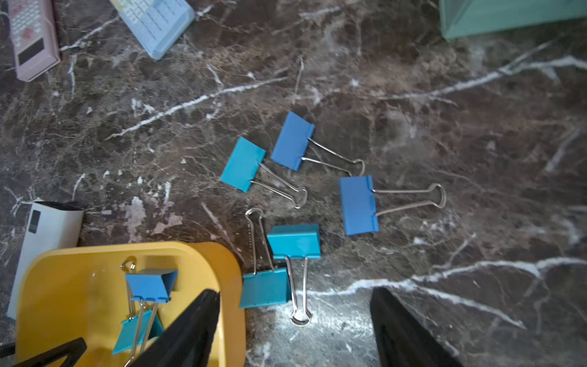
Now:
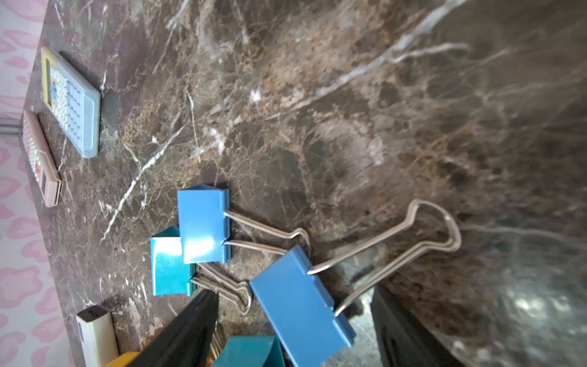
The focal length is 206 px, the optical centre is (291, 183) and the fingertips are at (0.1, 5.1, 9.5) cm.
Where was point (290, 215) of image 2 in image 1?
[354, 151]
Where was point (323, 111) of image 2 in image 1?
[392, 105]
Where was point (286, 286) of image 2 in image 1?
[355, 191]
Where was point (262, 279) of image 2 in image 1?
[344, 181]
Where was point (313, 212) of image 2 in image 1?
[370, 152]
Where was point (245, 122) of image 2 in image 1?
[342, 93]
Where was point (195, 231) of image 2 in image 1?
[288, 141]
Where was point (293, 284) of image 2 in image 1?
[359, 192]
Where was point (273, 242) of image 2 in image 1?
[336, 165]
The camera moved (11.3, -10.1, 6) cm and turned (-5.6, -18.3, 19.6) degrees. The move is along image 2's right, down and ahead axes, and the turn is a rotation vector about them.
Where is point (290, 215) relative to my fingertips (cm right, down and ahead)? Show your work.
Same point in image 1: (354, 151)
Lens distortion: small
Without the rotation = (354, 151) rotated by (5.6, 18.3, -19.6) degrees = (416, 88)
Shift in y = 88 - 215 = -127 px
Pixels from centre = 88 - 183 = -95 px
Depth = (focal length · move down - pixels from centre · move ahead) / shift = (206 · (-10.1) - (-95) · 6) / (-127) = (-2080.6 - (-570)) / (-127) = -1510.6 / (-127) = 11.9 cm
Right of the camera ≈ 0.0 cm
Down from the camera ≈ 1.7 cm
From the fingertips = (right, down, depth) - fingertips = (0.0, 1.7, 11.9) - (0.1, 5.1, 9.5) = (-0.1, -3.4, 2.4) cm
Would closing now pinch that exact spot? no
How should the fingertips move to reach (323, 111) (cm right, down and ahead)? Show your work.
Same point in image 1: (392, 105)
Lens distortion: small
Without the rotation = (392, 105) rotated by (5.6, 18.3, -19.6) degrees = (451, 8)
Shift in x = 451 - 323 = 128 px
Pixels from centre = 451 - 291 = 160 px
Depth = (focal length · move right - pixels from centre · move ahead) / shift = (206 · 11.3 - 160 · 6) / 128 = (2327.8 - 960) / 128 = 1367.8 / 128 = 10.7 cm
Right of the camera ≈ 1.7 cm
Down from the camera ≈ -3.5 cm
From the fingertips = (right, down, depth) - fingertips = (1.7, -3.5, 10.7) - (0.1, 5.1, 9.5) = (1.6, -8.6, 1.2) cm
Would closing now pinch that exact spot? no
